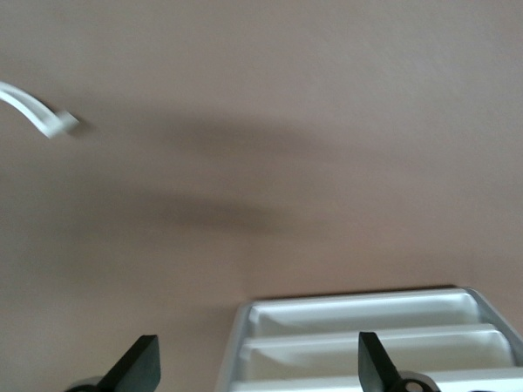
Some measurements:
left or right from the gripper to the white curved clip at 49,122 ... Left.
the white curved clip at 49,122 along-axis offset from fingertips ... 19 centimetres.
